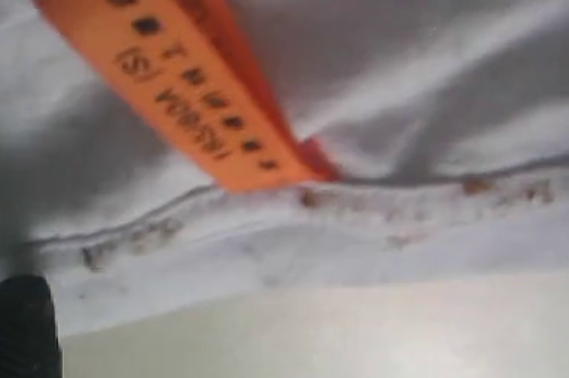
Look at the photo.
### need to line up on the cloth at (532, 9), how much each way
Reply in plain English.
Shift it 24 mm to the right and 53 mm up.

